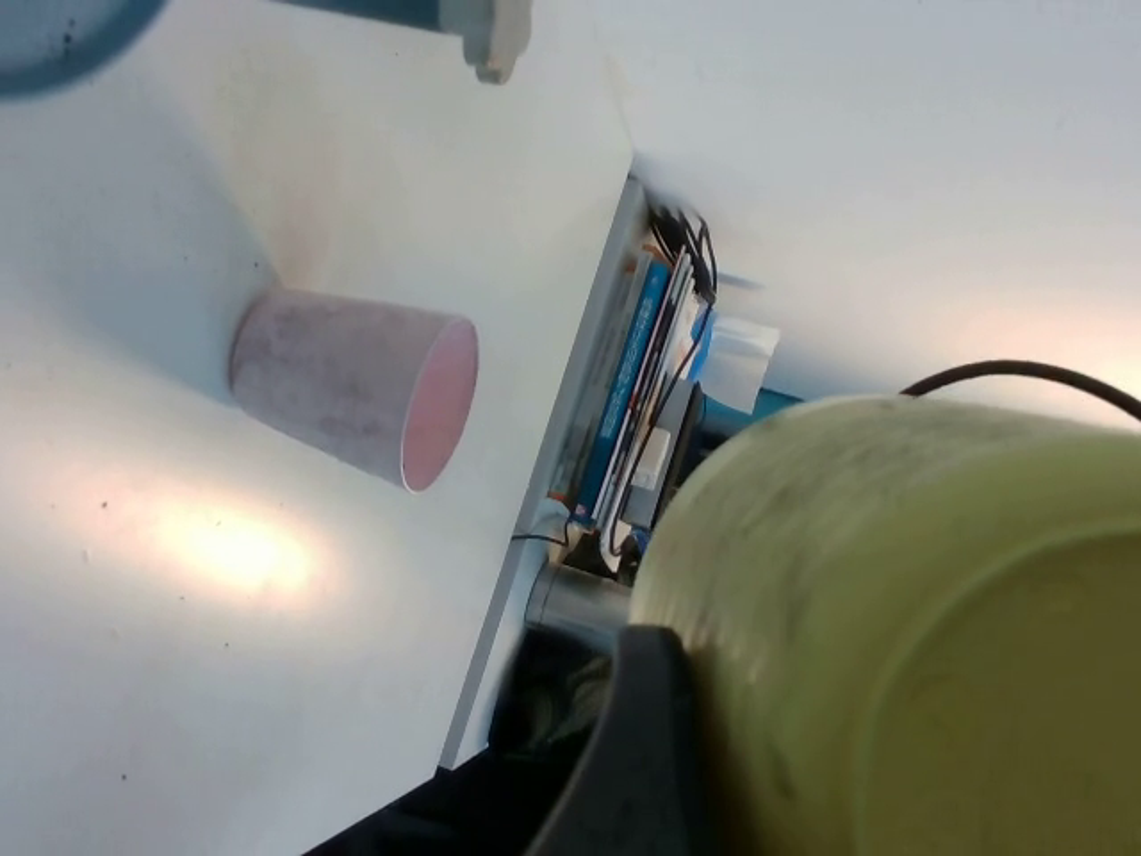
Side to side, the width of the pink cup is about 7 centimetres.
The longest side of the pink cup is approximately 11 centimetres.
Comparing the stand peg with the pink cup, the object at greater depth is the pink cup.
